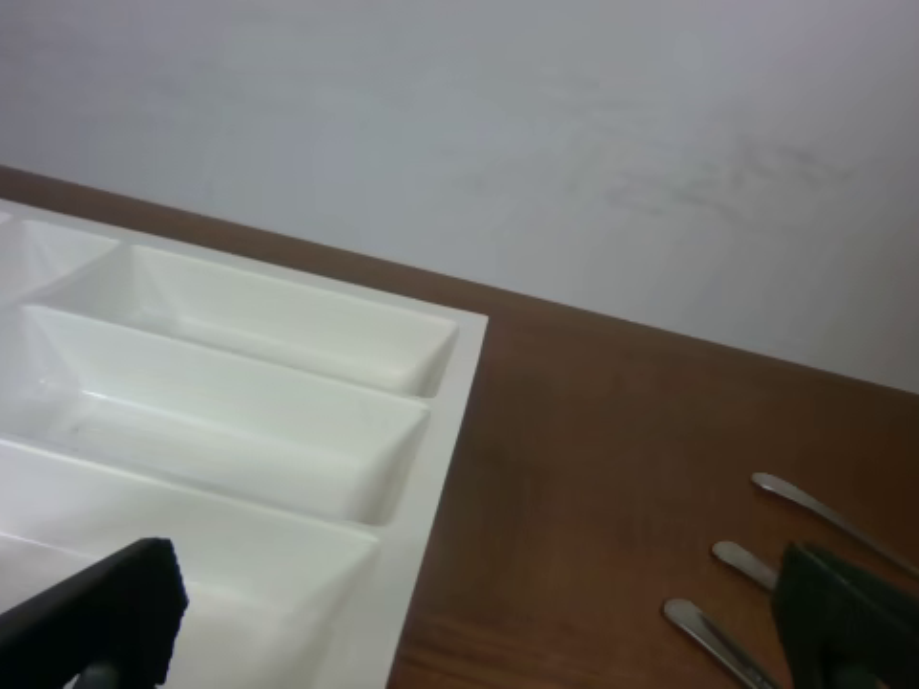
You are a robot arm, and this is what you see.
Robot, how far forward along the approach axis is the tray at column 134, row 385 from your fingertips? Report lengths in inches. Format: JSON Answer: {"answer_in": 9.7}
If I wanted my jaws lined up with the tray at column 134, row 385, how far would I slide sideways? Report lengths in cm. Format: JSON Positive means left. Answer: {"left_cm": 19.9}
